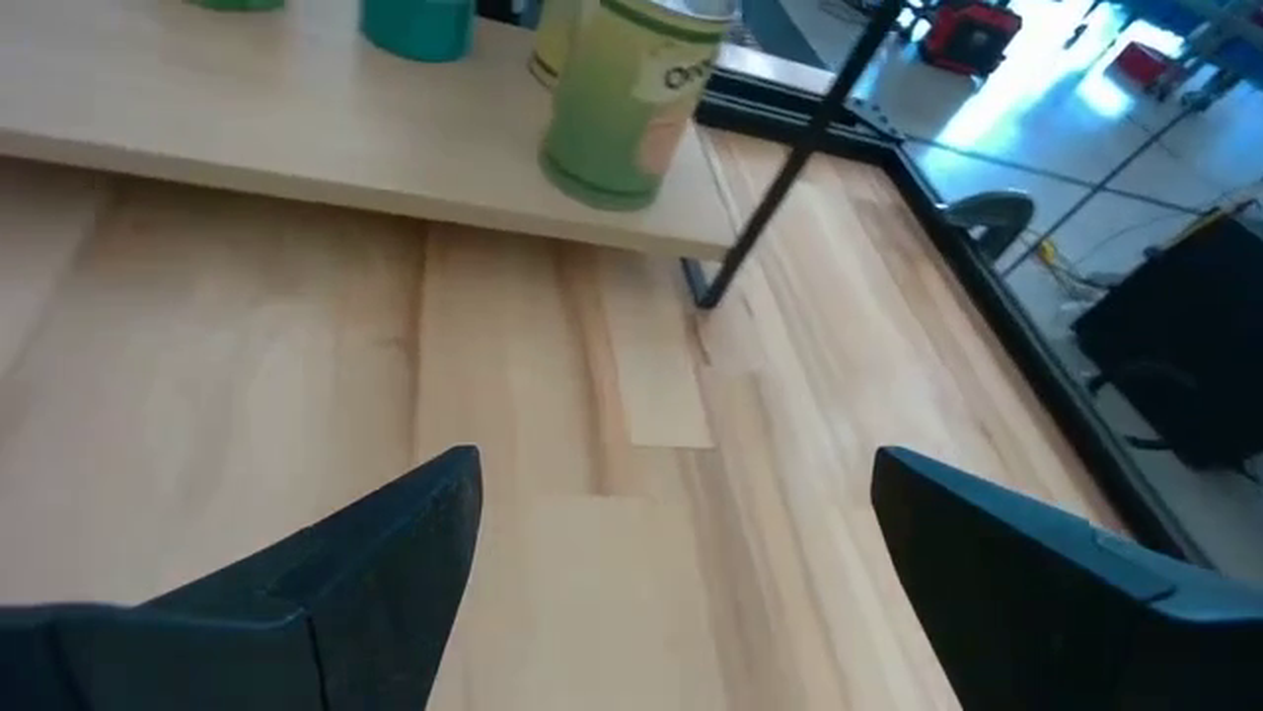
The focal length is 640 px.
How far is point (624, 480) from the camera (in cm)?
27.7
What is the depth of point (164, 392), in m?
0.24
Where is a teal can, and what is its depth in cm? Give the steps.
Position in the image: (419, 28)
Edge pixels: (362, 31), (470, 31)
Size in the image = 470 - 362 = 108 px
Real size: about 5.9 cm
Depth = focal length * real size / size in the image = 640 * 5.9 / 108 = 35.0 cm
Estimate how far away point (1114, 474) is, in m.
0.38
